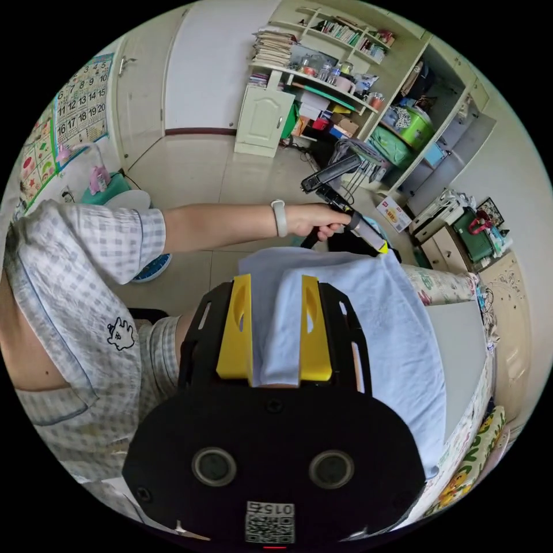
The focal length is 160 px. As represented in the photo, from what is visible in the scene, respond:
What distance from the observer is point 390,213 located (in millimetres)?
1701

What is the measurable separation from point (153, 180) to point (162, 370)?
4.838ft

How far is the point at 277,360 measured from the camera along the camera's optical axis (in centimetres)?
16.6

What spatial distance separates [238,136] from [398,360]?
209.5 centimetres

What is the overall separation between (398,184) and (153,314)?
2992 mm

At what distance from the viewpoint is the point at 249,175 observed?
1.313m

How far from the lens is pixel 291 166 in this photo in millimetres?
1624

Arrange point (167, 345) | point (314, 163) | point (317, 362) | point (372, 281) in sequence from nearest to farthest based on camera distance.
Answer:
1. point (317, 362)
2. point (372, 281)
3. point (167, 345)
4. point (314, 163)

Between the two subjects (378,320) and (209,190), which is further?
(209,190)

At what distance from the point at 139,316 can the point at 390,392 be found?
76.5 centimetres

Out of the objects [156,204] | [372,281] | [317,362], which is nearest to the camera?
[317,362]

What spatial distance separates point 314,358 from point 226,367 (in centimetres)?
3.8

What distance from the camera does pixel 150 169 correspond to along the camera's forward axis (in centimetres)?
104.4

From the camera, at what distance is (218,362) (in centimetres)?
6.2

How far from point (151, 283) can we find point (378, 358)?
893 mm

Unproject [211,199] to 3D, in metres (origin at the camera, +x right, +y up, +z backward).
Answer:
(-0.481, 0.590, -1.044)

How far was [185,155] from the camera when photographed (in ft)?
4.040

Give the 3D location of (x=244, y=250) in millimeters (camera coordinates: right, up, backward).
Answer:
(-182, 167, -887)

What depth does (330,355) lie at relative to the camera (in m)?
0.066

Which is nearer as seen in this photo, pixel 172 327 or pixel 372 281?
pixel 372 281

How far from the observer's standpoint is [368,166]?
4.842ft

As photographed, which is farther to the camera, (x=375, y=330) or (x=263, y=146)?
(x=263, y=146)

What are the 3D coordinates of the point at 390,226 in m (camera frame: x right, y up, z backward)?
(1.483, 0.710, -1.740)
